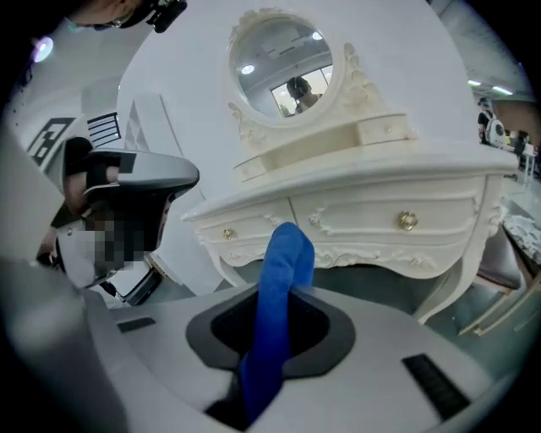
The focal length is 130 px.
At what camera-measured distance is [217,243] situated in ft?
1.43

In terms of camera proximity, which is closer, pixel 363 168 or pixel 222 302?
pixel 222 302

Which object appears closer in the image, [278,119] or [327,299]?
[327,299]

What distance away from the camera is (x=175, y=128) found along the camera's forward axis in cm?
75.8

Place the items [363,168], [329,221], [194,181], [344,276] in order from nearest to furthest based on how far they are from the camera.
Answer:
[194,181], [363,168], [329,221], [344,276]

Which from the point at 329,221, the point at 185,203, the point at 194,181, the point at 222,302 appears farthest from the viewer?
the point at 185,203

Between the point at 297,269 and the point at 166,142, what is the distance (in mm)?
1280

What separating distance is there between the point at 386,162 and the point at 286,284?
183mm

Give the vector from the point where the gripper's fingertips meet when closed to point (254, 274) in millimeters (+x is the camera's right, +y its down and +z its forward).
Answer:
(-152, 422, 944)

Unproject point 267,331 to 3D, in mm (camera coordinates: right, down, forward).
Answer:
(-4, 80, 74)

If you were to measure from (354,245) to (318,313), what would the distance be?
0.714ft

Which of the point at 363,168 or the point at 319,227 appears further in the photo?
the point at 319,227

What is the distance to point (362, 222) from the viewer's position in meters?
0.20

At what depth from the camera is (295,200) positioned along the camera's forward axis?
24.8 centimetres

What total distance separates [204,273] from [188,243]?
303mm

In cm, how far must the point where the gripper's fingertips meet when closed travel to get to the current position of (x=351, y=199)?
18.0

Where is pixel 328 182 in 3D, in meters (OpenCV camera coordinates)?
(0.085, -0.057, 0.183)

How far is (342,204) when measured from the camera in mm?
202

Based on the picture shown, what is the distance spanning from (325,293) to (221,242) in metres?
0.40

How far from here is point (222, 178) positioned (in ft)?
2.73

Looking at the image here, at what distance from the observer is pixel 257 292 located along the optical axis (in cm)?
8.8

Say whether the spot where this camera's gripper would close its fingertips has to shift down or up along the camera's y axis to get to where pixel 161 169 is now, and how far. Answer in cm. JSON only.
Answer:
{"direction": "up", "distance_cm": 9.4}

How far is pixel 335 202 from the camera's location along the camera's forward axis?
8.15 inches

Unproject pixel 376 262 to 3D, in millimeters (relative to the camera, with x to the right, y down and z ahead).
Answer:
(215, 90, 216)

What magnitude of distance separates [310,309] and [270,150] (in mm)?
502

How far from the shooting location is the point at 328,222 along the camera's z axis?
0.24 meters

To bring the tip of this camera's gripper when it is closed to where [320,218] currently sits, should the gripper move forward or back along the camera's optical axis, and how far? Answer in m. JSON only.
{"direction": "forward", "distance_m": 0.134}
